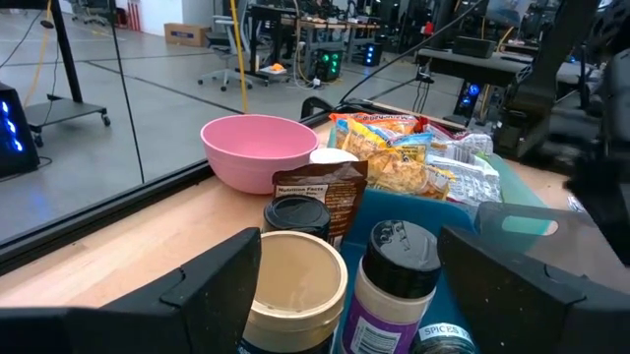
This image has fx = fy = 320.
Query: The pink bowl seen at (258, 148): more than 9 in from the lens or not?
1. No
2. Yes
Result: 2
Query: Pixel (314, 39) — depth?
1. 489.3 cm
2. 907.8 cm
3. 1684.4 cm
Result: 1
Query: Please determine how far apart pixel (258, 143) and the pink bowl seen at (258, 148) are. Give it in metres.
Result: 0.009 m.
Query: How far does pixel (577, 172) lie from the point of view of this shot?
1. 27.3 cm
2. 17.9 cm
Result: 1
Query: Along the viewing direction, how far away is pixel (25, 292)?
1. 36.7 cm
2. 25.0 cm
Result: 2
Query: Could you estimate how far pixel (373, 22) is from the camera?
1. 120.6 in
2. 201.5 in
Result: 2
